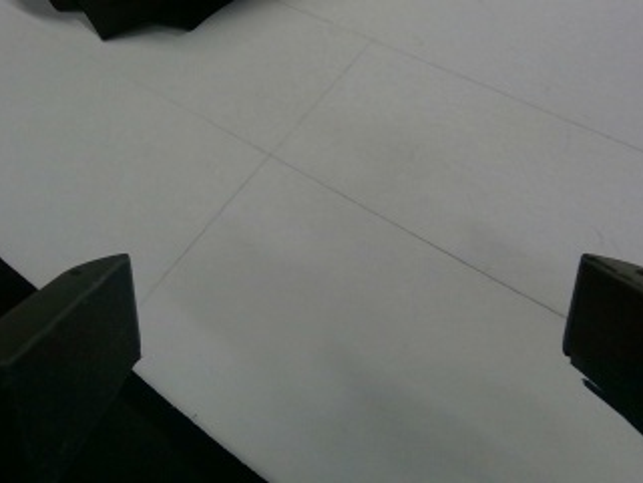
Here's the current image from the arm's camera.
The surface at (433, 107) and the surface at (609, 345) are 158 millimeters apart.
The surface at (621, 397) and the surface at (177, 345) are 144 millimeters apart.
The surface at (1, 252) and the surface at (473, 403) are 210 millimeters apart.
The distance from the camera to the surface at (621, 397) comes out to 85 millimeters.
